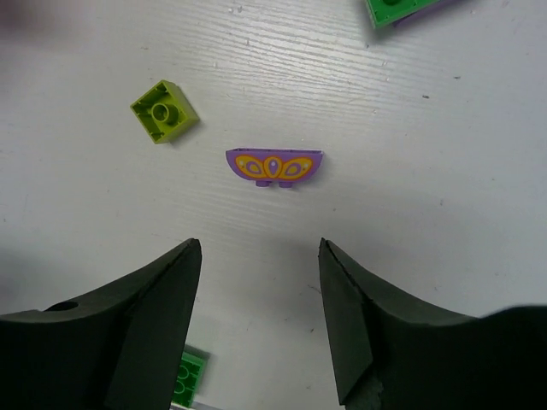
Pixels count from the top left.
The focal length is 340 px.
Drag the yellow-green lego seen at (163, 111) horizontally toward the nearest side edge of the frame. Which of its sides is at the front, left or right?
left

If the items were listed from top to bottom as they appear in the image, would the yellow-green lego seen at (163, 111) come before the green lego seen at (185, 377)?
yes

